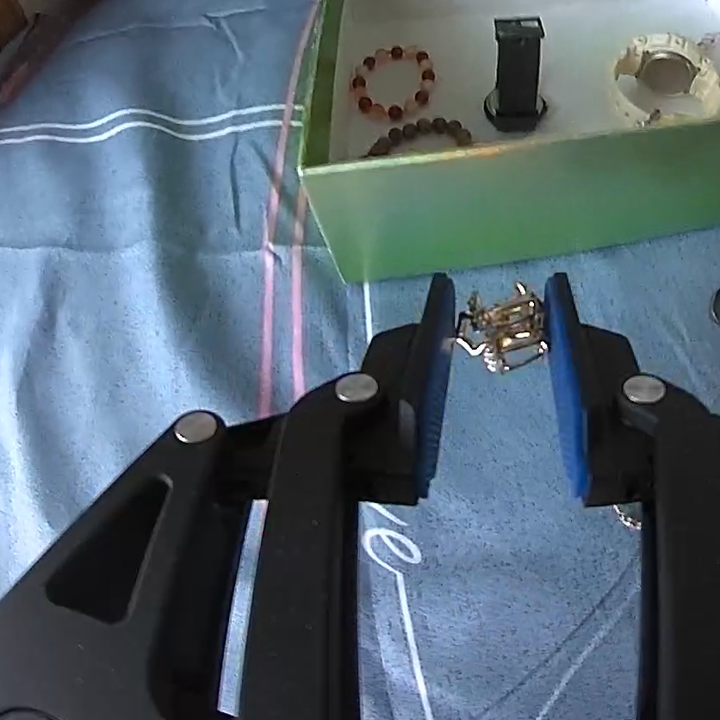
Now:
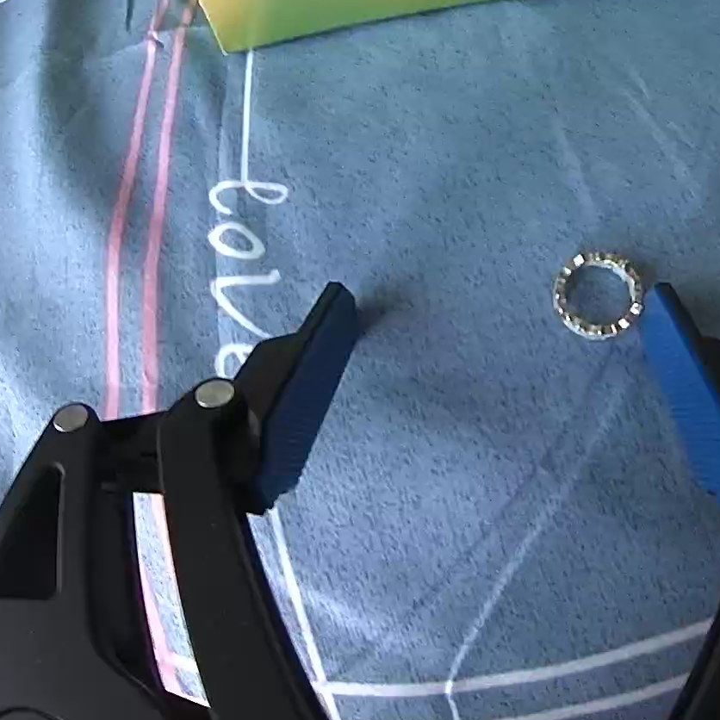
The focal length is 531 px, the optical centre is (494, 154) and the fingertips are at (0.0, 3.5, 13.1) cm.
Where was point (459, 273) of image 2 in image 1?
[545, 483]
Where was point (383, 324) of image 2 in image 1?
[492, 517]
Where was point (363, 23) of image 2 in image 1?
[464, 269]
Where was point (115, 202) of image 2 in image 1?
[258, 408]
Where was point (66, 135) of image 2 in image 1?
[197, 335]
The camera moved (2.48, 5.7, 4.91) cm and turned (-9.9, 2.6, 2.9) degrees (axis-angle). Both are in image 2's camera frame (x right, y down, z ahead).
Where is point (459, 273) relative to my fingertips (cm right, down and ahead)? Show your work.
Match in image 1: (545, 483)
Lens distortion: too large to triangulate
Depth ~ 13.2 cm
Right of the camera = (x - centre x) * depth / focal length = (459 - 494) * 13.2 / 531 = -0.9 cm
Down from the camera = (y - centre y) * depth / focal length = (273 - 154) * 13.2 / 531 = 3.0 cm
Offset = (right, down, depth) - fingertips = (-0.9, 3.0, 13.2) - (0.0, 3.5, 13.1) = (-0.9, -0.5, 0.1) cm
If I closed now, would that point be between the fingertips? yes
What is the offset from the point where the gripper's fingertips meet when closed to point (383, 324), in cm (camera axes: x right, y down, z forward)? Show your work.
Match in image 1: (492, 517)
Lens distortion: too large to triangulate
Depth ~ 12.4 cm
Right of the camera ~ -2.7 cm
Down from the camera ~ 4.2 cm
Offset = (right, down, depth) - fingertips = (-2.7, 4.2, 12.4) - (0.0, 3.5, 13.1) = (-2.7, 0.7, -0.7) cm
If I closed now, would that point be between the fingertips? maybe
